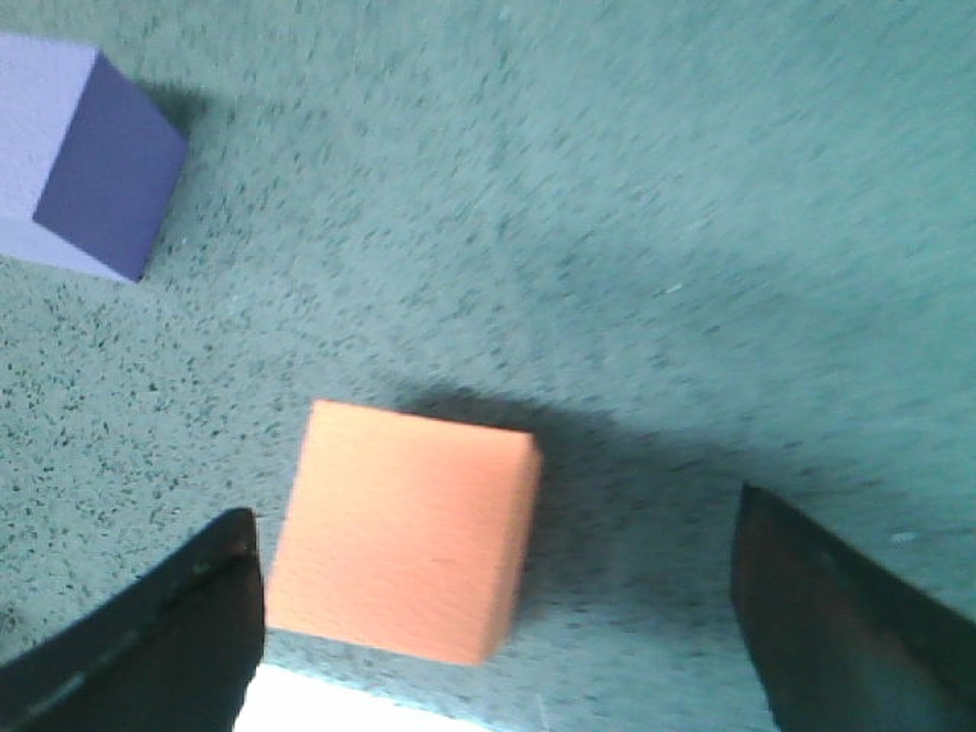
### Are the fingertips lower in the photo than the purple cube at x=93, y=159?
yes

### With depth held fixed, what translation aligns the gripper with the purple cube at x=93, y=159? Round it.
left: 13 cm, up: 4 cm

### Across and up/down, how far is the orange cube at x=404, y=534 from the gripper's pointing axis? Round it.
left: 2 cm, down: 4 cm

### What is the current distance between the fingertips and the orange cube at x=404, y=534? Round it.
about 8 cm

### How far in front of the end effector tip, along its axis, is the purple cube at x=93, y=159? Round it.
about 15 cm

